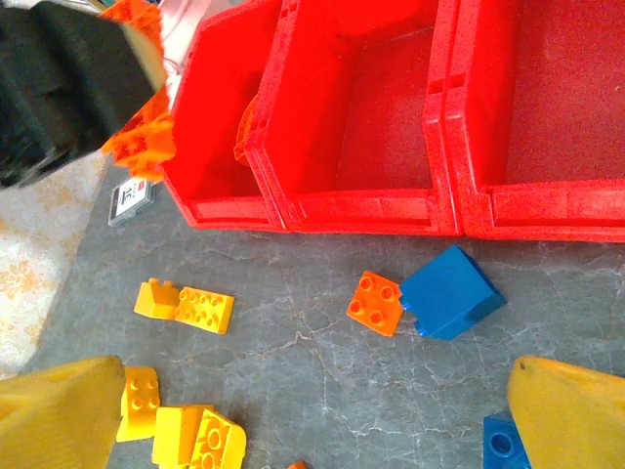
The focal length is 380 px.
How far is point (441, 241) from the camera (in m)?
0.233
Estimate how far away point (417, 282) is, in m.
0.202
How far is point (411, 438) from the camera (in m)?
0.211
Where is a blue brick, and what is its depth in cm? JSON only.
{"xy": [450, 292], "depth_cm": 19.0}
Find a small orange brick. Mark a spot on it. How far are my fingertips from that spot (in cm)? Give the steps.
Where the fingertips would meet: pixel (317, 374), depth ≈ 9.3 cm
Small orange brick: pixel (376, 302), depth ≈ 23.7 cm
Ahead = object depth − fingertip depth = 23.7 − 9.3 = 14.4 cm
Right of the fingertips ≈ 3.7 cm
Down from the fingertips ≈ 0.9 cm
Straight-line distance = √(ahead² + right² + down²) = √(14.4² + 3.7² + 0.9²) = 14.9 cm
